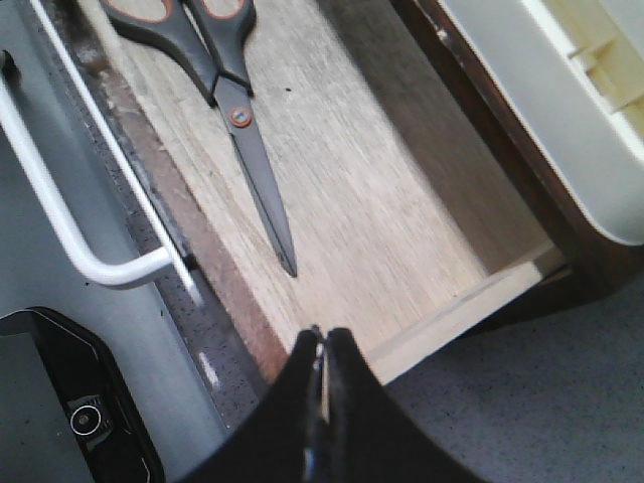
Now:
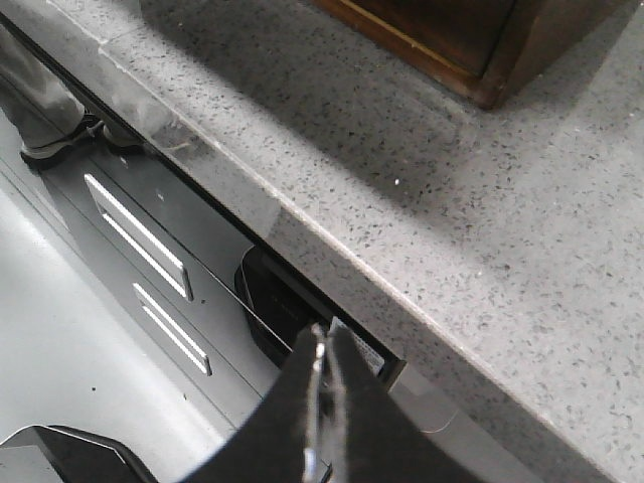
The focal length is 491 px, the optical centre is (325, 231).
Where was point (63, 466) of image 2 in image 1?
[48, 354]
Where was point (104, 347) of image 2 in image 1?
[103, 249]
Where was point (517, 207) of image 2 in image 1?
hidden
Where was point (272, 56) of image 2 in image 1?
hidden
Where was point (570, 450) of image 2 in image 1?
out of view
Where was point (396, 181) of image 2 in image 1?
hidden
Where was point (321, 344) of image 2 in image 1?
on the gripper
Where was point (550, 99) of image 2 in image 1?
[446, 350]
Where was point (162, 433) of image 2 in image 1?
[136, 338]
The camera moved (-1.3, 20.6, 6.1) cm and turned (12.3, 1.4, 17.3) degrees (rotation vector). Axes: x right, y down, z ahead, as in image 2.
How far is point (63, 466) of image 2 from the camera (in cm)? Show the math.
In image 1: (48, 354)
Lens distortion: small
Corrected for the turn = (48, 354) rotated by (-12.3, -1.4, -17.3) degrees = (75, 567)
Disparity in y = 567 - 466 = 101 px
Pixels from centre = 567 - 231 = 336 px
Depth = (focal length * move down - pixels from centre * move ahead) / disparity = (491 * 20.6 - 336 * 6.1) / 101 = (10114.6 - 2049.6) / 101 = 8065 / 101 = 79.9 cm
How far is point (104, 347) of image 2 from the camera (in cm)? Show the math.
In image 1: (103, 249)
Lens distortion: small
Corrected for the turn = (103, 249) rotated by (-12.3, -1.4, -17.3) degrees = (110, 429)
Disparity in y = 429 - 347 = 82 px
Pixels from centre = 429 - 231 = 198 px
Depth = (focal length * move down - pixels from centre * move ahead) / disparity = (491 * 20.6 - 198 * 6.1) / 82 = (10114.6 - 1207.8) / 82 = 8906.8 / 82 = 108.6 cm
